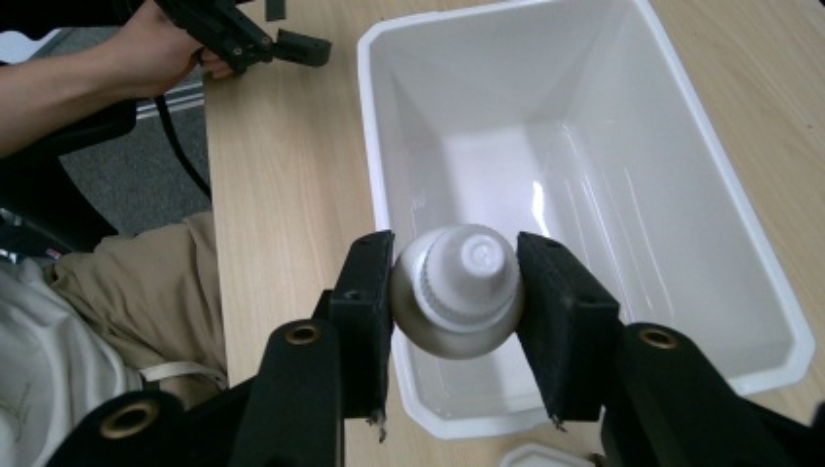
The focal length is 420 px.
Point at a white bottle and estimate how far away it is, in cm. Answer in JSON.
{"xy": [456, 292], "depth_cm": 8.3}
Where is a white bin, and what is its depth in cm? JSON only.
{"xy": [539, 131], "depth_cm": 36.7}
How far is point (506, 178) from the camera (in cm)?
35.6
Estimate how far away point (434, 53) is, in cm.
27.8
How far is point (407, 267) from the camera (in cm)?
9.1
